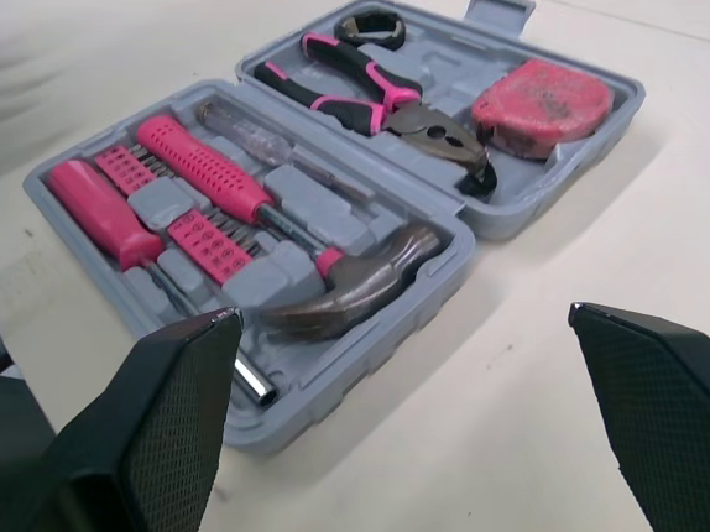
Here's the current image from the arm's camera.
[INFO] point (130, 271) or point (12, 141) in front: Point (130, 271).
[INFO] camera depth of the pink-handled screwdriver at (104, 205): 22.6 centimeters.
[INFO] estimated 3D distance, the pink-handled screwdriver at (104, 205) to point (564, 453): 21.4 centimeters.
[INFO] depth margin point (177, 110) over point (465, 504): 13.2 centimeters.
